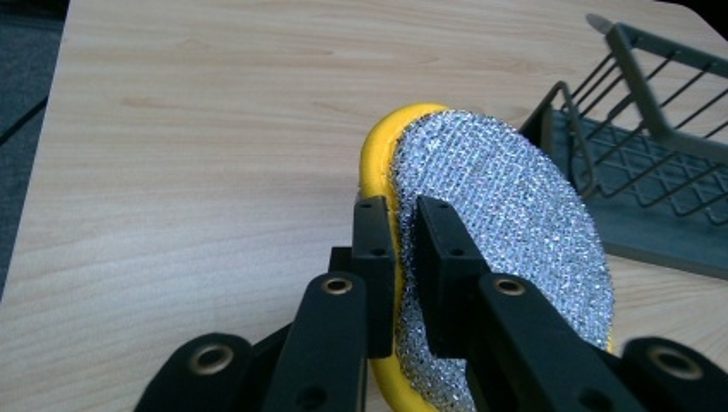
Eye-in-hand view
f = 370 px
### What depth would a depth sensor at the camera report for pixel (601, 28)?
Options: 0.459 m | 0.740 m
0.459 m

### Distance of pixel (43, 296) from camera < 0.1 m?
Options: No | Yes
No

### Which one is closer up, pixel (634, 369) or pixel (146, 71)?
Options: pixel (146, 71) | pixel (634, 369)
pixel (634, 369)

